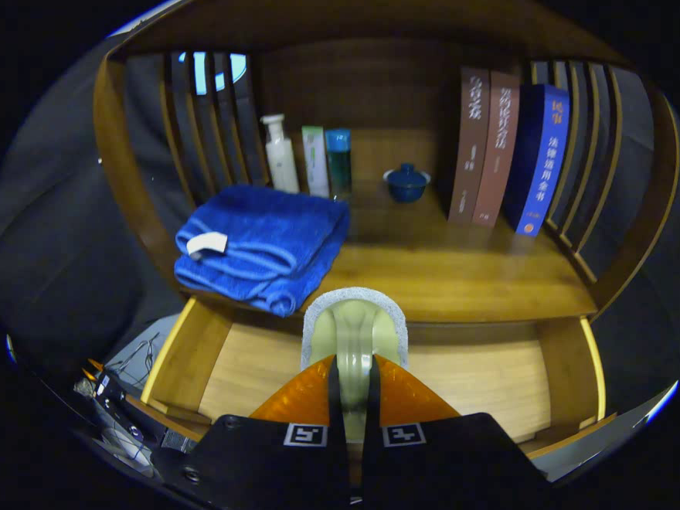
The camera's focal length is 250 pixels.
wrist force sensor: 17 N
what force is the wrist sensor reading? The wrist force sensor reads 17 N.
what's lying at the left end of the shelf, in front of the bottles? It's a folded towel.
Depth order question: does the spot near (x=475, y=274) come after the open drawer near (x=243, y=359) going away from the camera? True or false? false
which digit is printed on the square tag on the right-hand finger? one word 4
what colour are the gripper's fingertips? bright orange
